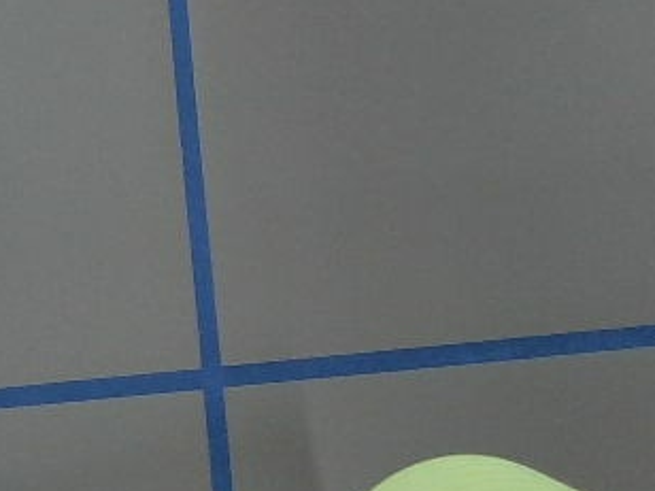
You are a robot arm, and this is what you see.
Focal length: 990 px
What distance separates point (398, 455) from the camera? Somewhere near 466 millimetres.
i need the depth for point (98, 73) 499 millimetres or so.
Find out if point (543, 254) is farther than 200 millimetres from the camera
Yes or no? yes
How far does point (192, 139) lie from the point of view of this shot? I'd estimate 490 millimetres.
Please give distance of point (622, 315) from point (543, 254). It's about 44 millimetres.
What is the distance between the camera and point (622, 315)? About 461 millimetres from the camera.
What distance is point (162, 139) from the camera at? Close to 491 millimetres.
how far apart point (192, 139) and point (162, 139) Around 15 millimetres.
